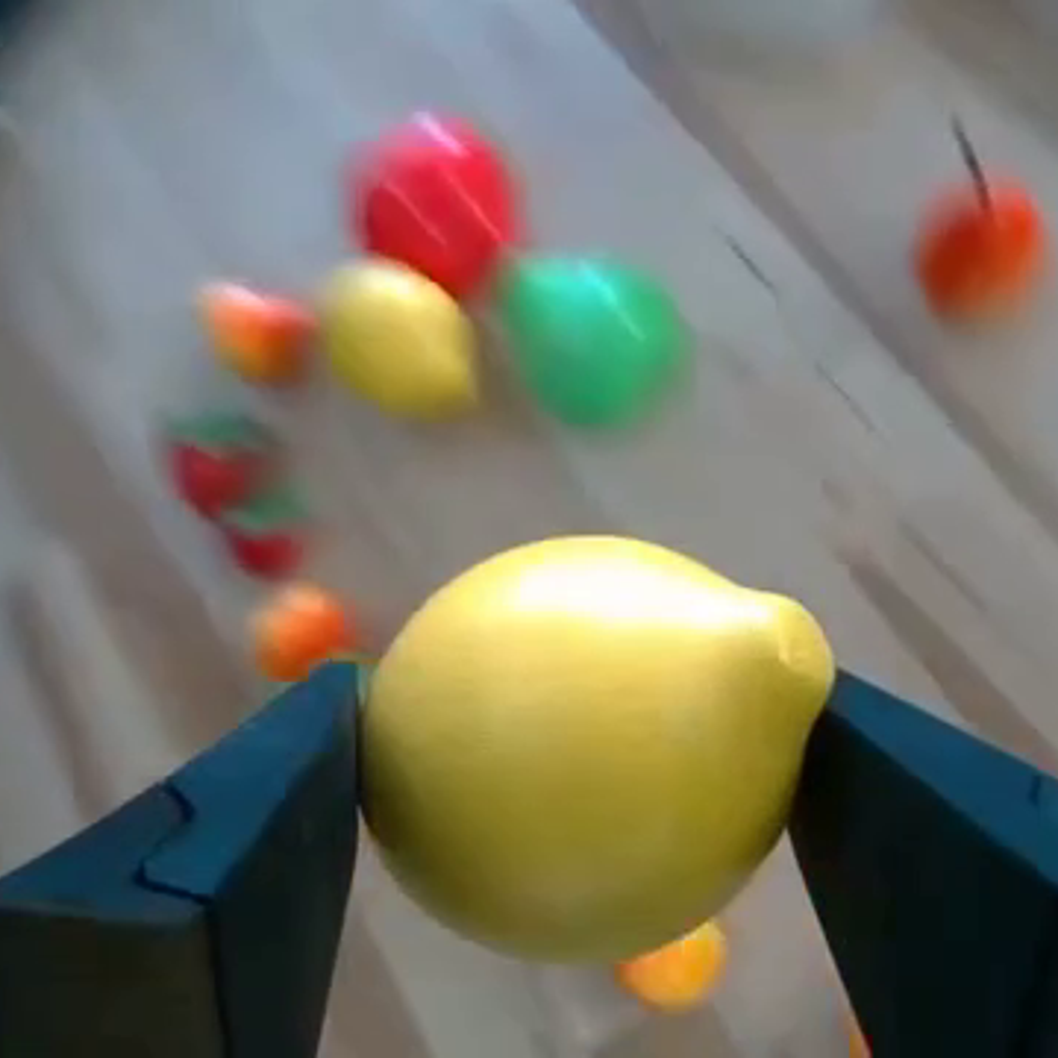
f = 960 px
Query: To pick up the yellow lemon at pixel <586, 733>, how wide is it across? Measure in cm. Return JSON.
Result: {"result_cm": 4.1}
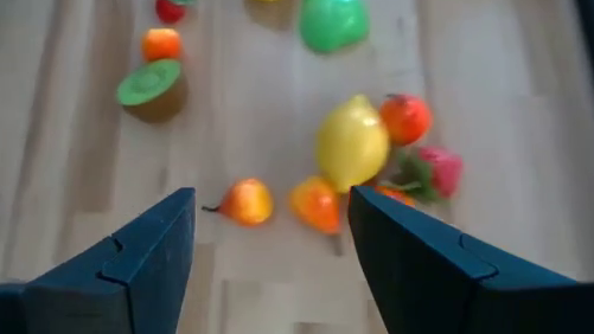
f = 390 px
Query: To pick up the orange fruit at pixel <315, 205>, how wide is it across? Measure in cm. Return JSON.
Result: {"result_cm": 2.8}
